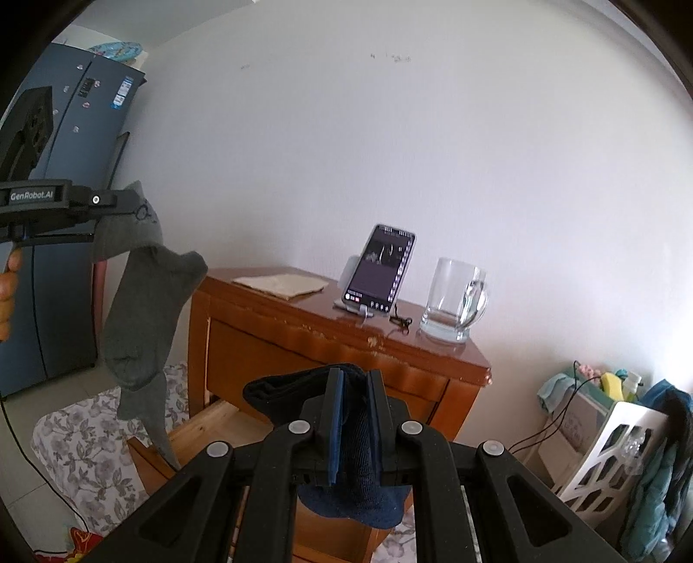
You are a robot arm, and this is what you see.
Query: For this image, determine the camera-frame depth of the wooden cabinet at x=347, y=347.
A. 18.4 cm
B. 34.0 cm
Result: B.
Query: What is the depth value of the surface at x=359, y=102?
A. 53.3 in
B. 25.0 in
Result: B.
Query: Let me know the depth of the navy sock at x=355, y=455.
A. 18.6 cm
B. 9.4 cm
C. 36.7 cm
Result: B.
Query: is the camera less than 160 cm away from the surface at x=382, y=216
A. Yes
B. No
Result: A.
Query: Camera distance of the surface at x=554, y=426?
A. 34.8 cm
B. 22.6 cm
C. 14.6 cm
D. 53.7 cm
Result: D.
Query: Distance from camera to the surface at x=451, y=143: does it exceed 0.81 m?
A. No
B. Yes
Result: A.
